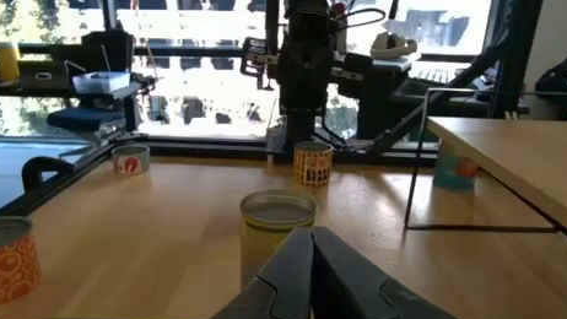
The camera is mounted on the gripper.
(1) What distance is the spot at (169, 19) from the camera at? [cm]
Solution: 285.7
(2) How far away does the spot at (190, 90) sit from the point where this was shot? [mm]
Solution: 3087
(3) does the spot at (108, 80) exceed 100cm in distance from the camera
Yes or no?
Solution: yes
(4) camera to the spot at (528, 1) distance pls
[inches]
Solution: 26.8
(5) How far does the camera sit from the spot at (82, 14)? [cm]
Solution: 280.6
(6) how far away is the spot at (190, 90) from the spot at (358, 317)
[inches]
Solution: 124.5
